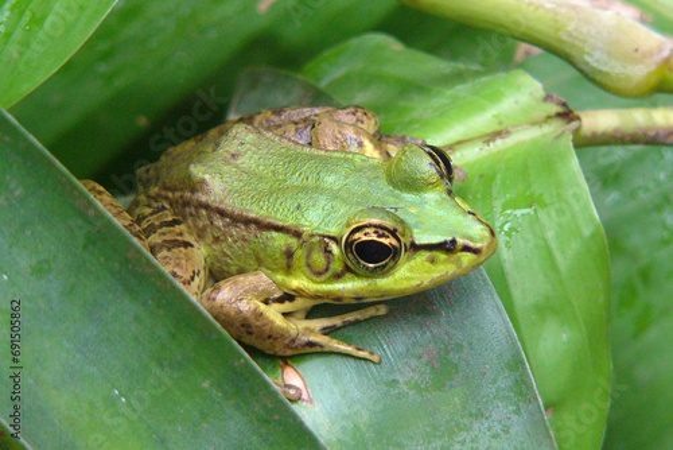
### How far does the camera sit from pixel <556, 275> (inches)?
Around 4.9 inches.

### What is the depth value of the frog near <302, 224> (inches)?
Around 4.9 inches.

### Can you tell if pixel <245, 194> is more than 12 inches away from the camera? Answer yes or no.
No.

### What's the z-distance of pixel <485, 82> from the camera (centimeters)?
Around 14.4 centimeters.

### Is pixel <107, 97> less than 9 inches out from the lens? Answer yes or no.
Yes.

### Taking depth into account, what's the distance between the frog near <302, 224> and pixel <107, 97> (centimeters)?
Around 4.3 centimeters.

